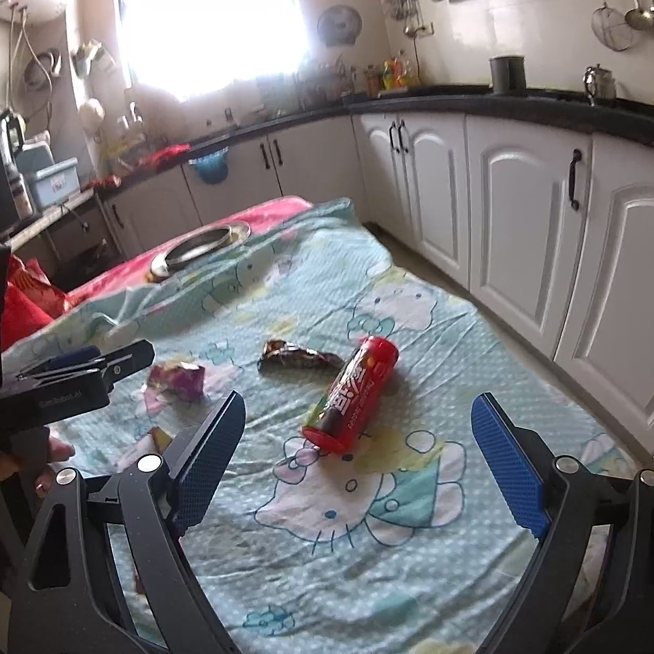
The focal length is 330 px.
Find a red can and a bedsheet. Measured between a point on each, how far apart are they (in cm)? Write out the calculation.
Red can: at (333, 426), depth ≈ 19.6 cm
Bedsheet: at (394, 544), depth ≈ 14.9 cm
Difference in the image plane ≈ 6.9 cm
Depth difference = 19.6 − 14.9 = 4.7 cm
Straight-line distance = √(difference in the image plane² + depth difference²) = √(6.9² + 4.7²) = 8.3 cm
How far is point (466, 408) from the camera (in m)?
0.21
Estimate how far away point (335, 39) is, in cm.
152.2
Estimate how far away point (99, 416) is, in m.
0.24
